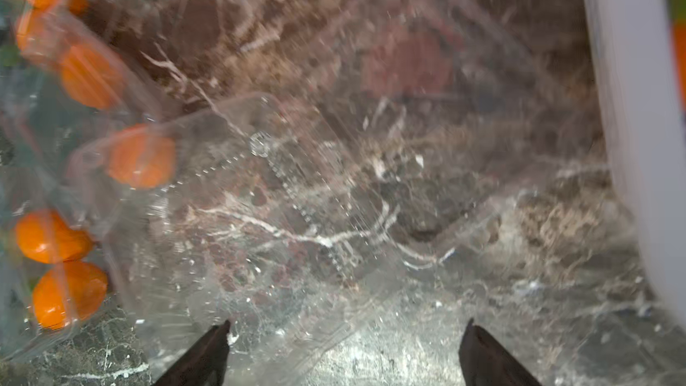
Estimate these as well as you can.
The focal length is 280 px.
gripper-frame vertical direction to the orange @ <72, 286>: Down
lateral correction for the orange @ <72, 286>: Left
